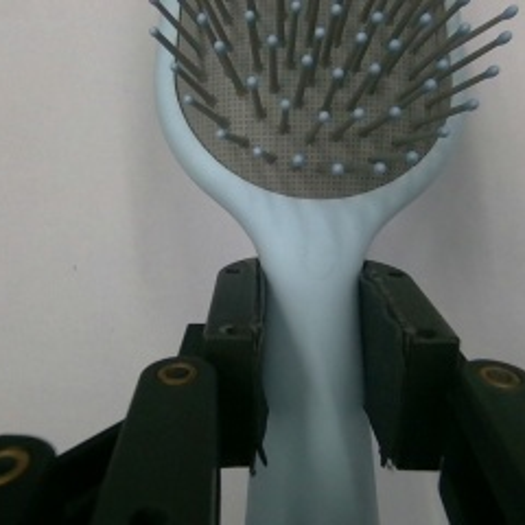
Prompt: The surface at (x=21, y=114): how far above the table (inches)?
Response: It's 0.0 inches up.

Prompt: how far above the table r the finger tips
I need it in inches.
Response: I'd estimate 1.5 inches.

